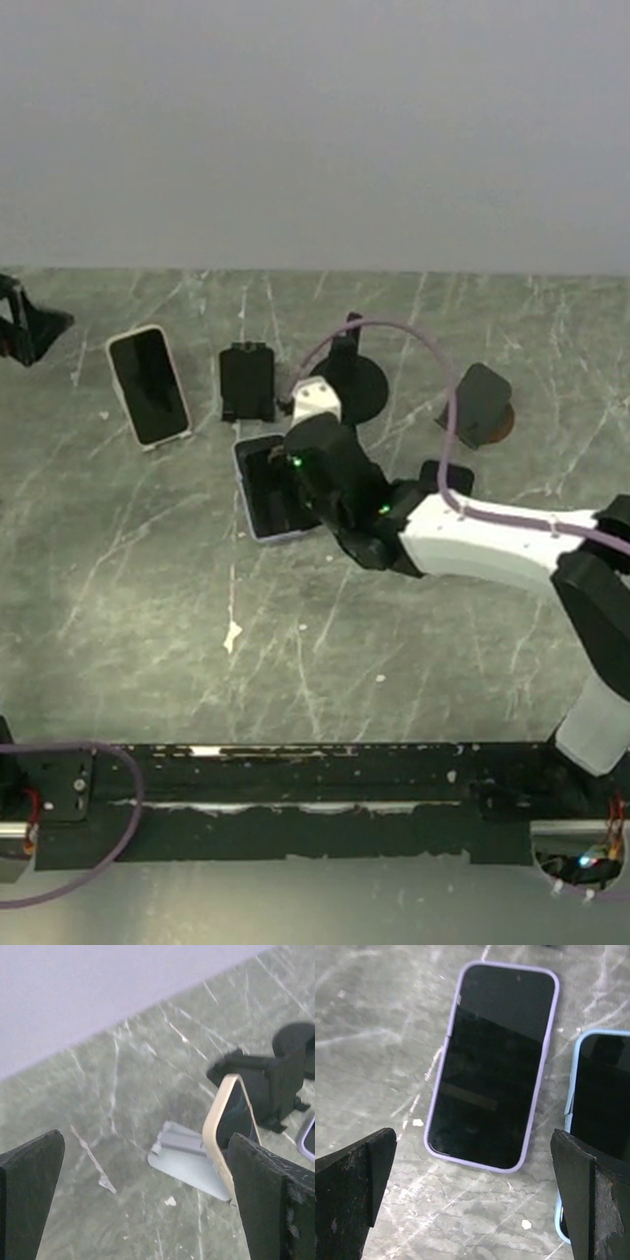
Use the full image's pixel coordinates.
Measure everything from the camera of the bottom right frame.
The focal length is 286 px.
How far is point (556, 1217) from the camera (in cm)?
20.5
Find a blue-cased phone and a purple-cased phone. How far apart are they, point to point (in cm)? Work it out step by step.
Blue-cased phone: pixel (626, 1116), depth ~ 19.3 cm
Purple-cased phone: pixel (494, 1063), depth ~ 20.8 cm
Difference across the image ~ 9.8 cm
Depth difference = 20.8 - 19.3 = 1.5 cm
Distance = sqrt(difference across the image**2 + depth difference**2) = sqrt(9.8**2 + 1.5**2) = 9.9 cm
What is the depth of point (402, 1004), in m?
0.232
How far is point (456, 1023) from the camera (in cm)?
21.4
